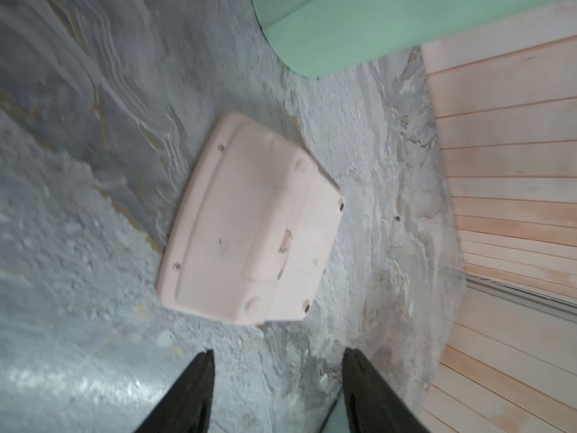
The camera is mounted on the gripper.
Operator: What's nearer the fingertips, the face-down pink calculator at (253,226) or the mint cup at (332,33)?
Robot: The face-down pink calculator is the closer one.
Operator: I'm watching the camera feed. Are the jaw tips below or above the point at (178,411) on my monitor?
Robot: The jaw tips appear above the point at (178,411) in the image.
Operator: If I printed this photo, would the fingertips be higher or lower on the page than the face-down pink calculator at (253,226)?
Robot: The fingertips are lower in the photo.
